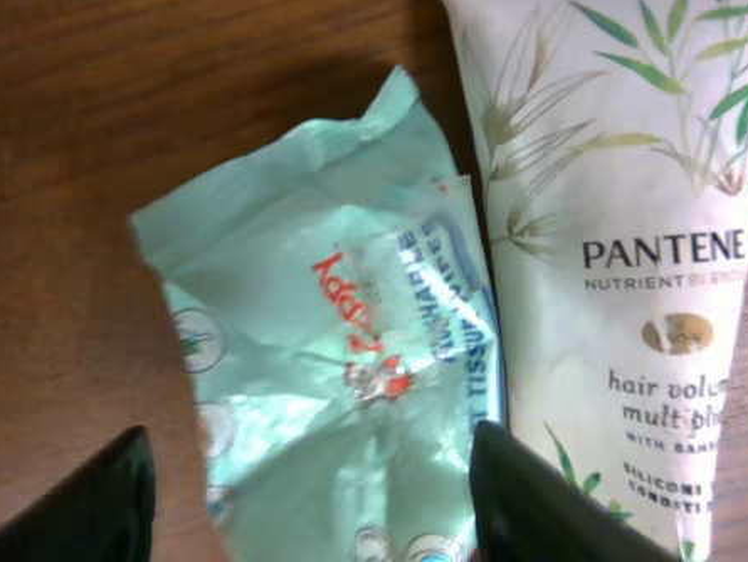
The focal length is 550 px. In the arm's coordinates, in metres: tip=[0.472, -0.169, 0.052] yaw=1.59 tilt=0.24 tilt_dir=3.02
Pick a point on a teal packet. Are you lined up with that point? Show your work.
Teal packet: pixel (244, 251)
Spot straight below the gripper: (308, 406)
Gap right in the picture ≈ -0.012 m
Gap up in the picture ≈ 0.032 m
Picture right, in the arm's axes = (cos(yaw), sin(yaw)) = (cos(1.59), sin(1.59)) = (-0.019, 1.000)
Picture up, in the arm's axes = (-sin(yaw), cos(yaw)) = (-1.000, -0.019)
Move = gap right · picture right + gap up · picture up = -0.012 · (-0.019, 1.000) + 0.032 · (-1.000, -0.019) = (-0.032, -0.013) m
Target = tip + move = (0.472, -0.169) + (-0.032, -0.013) = (0.440, -0.182) m
Length of the move = √((-0.032)² + (-0.013)²) = 0.035 m
Lined up (within 0.02 m)? 0.035 ≥ 0.02, so no
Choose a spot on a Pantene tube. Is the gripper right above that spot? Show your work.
Pantene tube: pixel (626, 51)
Spot straight below the gripper: (308, 406)
Gap right in the picture ≈ 0.063 m
Gap up in the picture ≈ 0.071 m
Picture right, in the arm's axes = (cos(yaw), sin(yaw)) = (cos(1.59), sin(1.59)) = (-0.019, 1.000)
Picture up, in the arm's axes = (-sin(yaw), cos(yaw)) = (-1.000, -0.019)
Move = gap right · picture right + gap up · picture up = 0.063 · (-0.019, 1.000) + 0.071 · (-1.000, -0.019) = (-0.072, 0.062) m
Target = tip + move = (0.472, -0.169) + (-0.072, 0.062) = (0.400, -0.107) m
Length of the move = √((-0.072)² + 0.062²) = 0.095 m
Lined up (within 0.02 m)? 0.095 ≥ 0.02, so no
